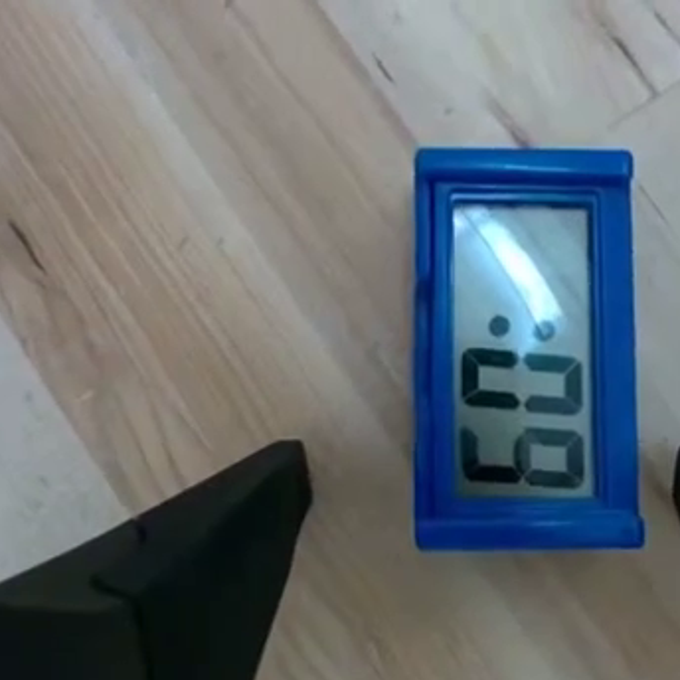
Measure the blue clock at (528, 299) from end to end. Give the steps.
Actual span ≈ 5.5 cm
Opposite edges: (528, 151), (528, 548)
Apparent span = 548 - 151 = 397 px
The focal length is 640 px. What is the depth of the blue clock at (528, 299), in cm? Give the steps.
Distance from the camera = focal length * actual span / apparent span = 640 * 5.5 / 397 = 8.9 cm
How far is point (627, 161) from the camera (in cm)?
9.1
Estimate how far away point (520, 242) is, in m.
0.091
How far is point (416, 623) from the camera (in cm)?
10.3
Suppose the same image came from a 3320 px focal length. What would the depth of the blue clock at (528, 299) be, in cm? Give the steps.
Distance from the camera = focal length * actual span / apparent span = 3320 * 5.5 / 397 = 46.0 cm
